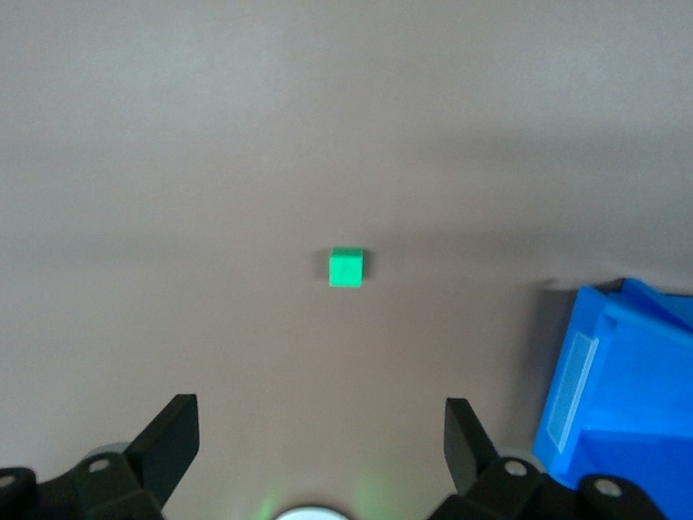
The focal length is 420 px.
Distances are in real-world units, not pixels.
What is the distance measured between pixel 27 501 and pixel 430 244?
0.410 metres

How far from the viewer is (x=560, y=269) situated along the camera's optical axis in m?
0.468

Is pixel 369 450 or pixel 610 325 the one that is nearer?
pixel 610 325

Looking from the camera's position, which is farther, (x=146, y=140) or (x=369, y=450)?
(x=369, y=450)

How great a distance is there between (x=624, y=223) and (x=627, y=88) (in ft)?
0.450

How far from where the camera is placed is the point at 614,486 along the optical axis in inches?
3.72

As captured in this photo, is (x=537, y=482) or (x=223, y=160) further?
(x=223, y=160)

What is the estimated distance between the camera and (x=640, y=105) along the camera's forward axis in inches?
16.16

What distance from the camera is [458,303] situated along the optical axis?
1.601 ft

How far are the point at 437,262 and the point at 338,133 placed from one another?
0.177m

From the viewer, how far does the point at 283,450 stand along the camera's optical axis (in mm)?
576

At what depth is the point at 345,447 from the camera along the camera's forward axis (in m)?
0.570

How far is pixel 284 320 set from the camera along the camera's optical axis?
50.5 cm

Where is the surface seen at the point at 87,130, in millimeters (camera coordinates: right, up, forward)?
(-275, 140, 435)

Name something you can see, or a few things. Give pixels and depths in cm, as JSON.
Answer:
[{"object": "bin", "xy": [628, 402], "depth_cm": 52.7}, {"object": "green cube", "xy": [344, 268], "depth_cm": 45.2}]

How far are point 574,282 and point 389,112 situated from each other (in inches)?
11.06

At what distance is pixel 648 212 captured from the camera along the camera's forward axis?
0.444m

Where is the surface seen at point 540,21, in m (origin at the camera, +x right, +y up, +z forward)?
(0.180, 0.229, 0.391)
